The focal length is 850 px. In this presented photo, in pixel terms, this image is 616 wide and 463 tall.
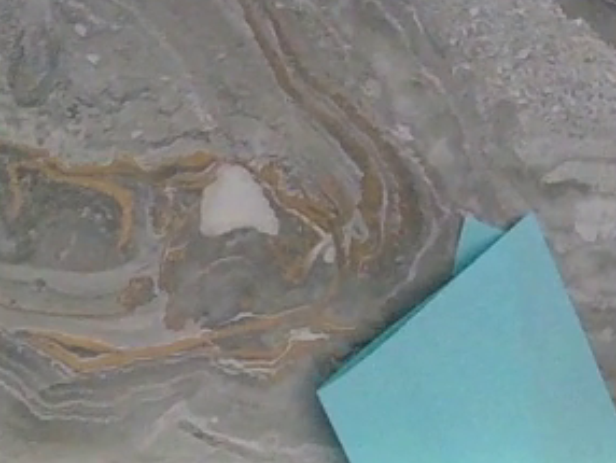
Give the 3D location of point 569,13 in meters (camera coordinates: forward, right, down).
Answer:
(0.281, 0.085, -0.070)

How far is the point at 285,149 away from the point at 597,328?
0.127 meters

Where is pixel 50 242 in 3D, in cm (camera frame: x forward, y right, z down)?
(18.0, -5.6, 0.2)

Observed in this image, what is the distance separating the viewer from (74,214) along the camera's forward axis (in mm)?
183

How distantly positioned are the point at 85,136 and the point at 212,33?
43mm

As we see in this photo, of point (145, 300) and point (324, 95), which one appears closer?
point (145, 300)

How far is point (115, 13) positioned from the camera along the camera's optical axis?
0.634ft

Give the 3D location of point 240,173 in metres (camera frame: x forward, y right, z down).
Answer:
(0.208, -0.017, -0.014)

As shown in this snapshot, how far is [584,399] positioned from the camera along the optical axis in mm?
268

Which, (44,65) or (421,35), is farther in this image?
(421,35)

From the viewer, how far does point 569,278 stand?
270 millimetres

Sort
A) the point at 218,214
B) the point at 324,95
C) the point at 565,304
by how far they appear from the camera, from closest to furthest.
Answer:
the point at 218,214
the point at 324,95
the point at 565,304

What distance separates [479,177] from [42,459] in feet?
0.480

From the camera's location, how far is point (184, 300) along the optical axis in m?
0.196

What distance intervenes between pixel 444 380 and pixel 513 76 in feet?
0.315

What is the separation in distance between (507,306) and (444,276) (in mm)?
25

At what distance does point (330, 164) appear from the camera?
0.730ft

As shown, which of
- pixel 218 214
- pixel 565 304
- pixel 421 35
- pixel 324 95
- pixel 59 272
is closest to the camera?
pixel 59 272

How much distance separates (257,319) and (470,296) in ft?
0.233

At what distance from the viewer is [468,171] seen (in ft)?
0.820

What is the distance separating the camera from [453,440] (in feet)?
0.778

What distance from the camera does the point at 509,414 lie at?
0.820 feet

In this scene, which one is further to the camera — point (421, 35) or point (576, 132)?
point (576, 132)
